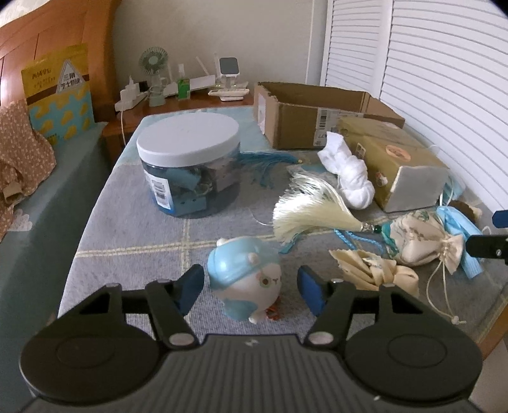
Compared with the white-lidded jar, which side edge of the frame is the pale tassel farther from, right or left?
Left
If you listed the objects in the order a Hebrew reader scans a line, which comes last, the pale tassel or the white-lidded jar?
The white-lidded jar
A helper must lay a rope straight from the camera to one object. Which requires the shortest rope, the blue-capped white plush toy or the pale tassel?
The blue-capped white plush toy
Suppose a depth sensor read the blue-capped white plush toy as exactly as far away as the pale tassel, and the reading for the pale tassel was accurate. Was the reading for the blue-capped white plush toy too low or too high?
Too high
